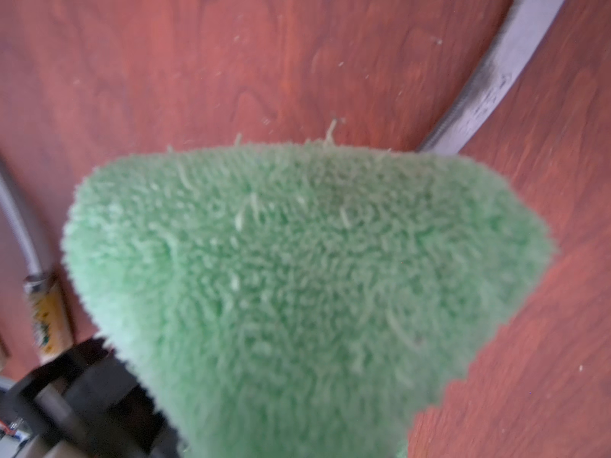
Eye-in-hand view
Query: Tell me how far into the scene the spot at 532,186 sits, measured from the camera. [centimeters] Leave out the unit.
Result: 11.6
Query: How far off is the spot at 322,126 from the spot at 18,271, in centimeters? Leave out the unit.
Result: 29.5
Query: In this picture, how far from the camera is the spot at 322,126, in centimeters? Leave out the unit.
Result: 12.4
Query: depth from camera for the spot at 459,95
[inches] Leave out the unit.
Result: 4.2
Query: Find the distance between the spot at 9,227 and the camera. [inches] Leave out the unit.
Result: 8.1
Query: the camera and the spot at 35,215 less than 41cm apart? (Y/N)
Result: Y
